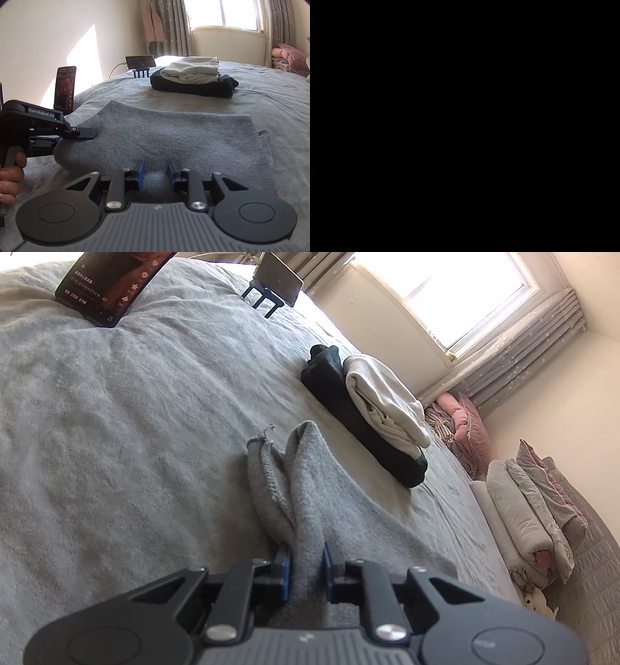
Measured from the camera, the grey bed at (271, 100) is thirty-four centimetres away.
Looking through the camera, the folded white garment at (191, 70) is about thirty-nine centimetres away.
The distance of the grey knit garment at (164, 135) from the folded white garment at (191, 70) is about twenty-nine centimetres.
In this photo, of the grey knit garment at (164, 135) and the spot at pixel (267, 179), the one closer to the camera is the spot at pixel (267, 179).
The camera sees the spot at pixel (54, 145) at a depth of nineteen centimetres.
Seen from the camera, the spot at pixel (84, 136) lies at a depth of eighteen centimetres.
The distance from the camera to the spot at pixel (230, 182) comes out to seven centimetres.
